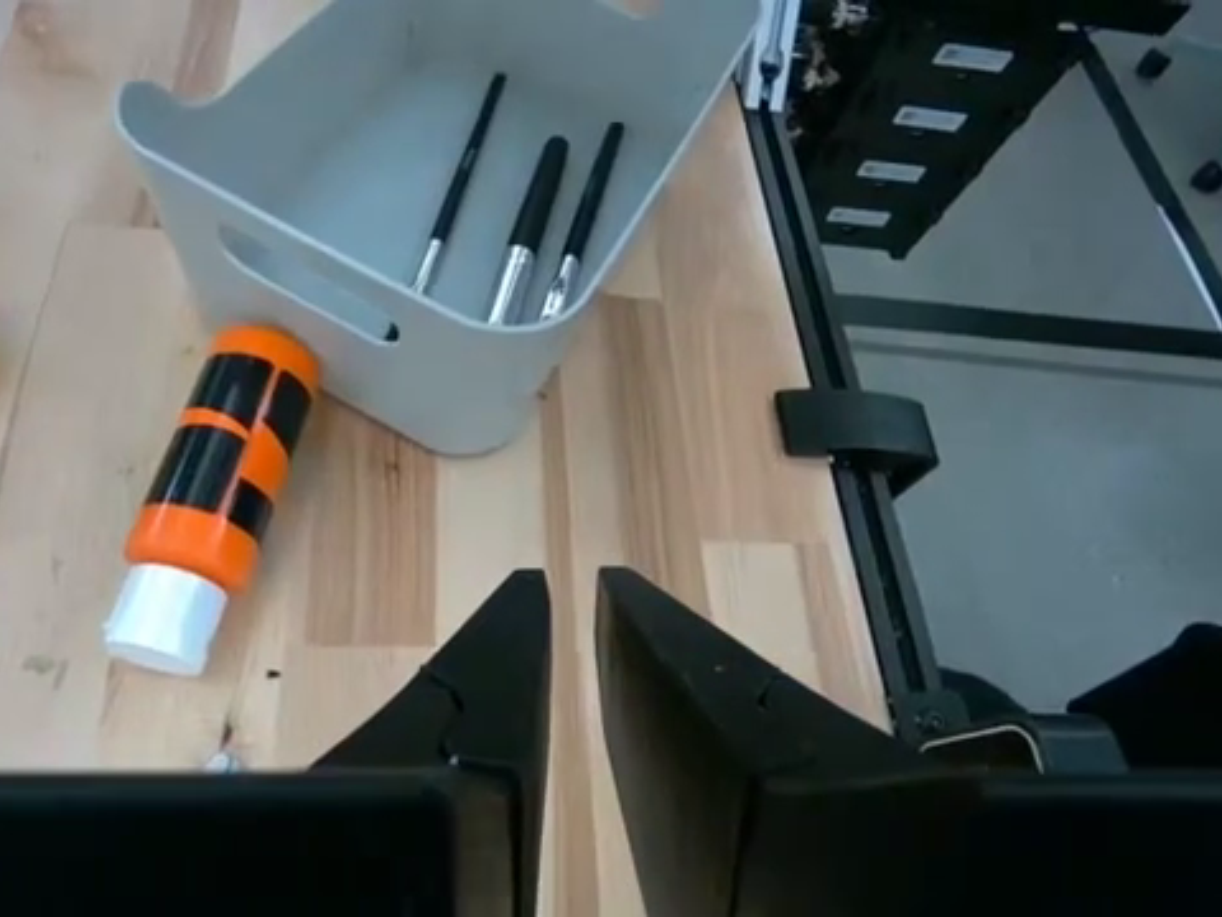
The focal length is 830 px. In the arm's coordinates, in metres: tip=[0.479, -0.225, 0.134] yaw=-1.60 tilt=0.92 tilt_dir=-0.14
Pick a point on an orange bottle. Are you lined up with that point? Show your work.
Orange bottle: pixel (222, 475)
Going straight down, the gripper lands at: (471, 804)
Offset right in the picture ≈ -0.073 m
Offset up in the picture ≈ 0.075 m
Picture right, in the arm's axes = (cos(yaw), sin(yaw)) = (cos(-1.60), sin(-1.60)) = (-0.029, -1.000)
Picture up, in the arm's axes = (-sin(yaw), cos(yaw)) = (1.000, -0.029)
Move = offset right · picture right + offset up · picture up = -0.073 · (-0.029, -1.000) + 0.075 · (1.000, -0.029) = (0.077, 0.071) m
Goal = tip + move = (0.479, -0.225) + (0.077, 0.071) = (0.556, -0.154) m
Distance to move = √(0.077² + 0.071²) = 0.105 m
Lined up (within 0.02 m)? 0.105 ≥ 0.02, so no
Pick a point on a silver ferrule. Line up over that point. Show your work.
Silver ferrule: pixel (515, 271)
Going straight down, the gripper lands at: (471, 804)
Offset right in the picture ≈ 0.009 m
Offset up in the picture ≈ 0.179 m
Picture right, in the arm's axes = (cos(yaw), sin(yaw)) = (cos(-1.60), sin(-1.60)) = (-0.029, -1.000)
Picture up, in the arm's axes = (-sin(yaw), cos(yaw)) = (1.000, -0.029)
Move = offset right · picture right + offset up · picture up = 0.009 · (-0.029, -1.000) + 0.179 · (1.000, -0.029) = (0.179, -0.014) m
Goal = tip + move = (0.479, -0.225) + (0.179, -0.014) = (0.658, -0.239) m
Distance to move = √(0.179² + (-0.014)²) = 0.180 m
Lined up before the move (within 0.02 m)? 0.180 ≥ 0.02, so no
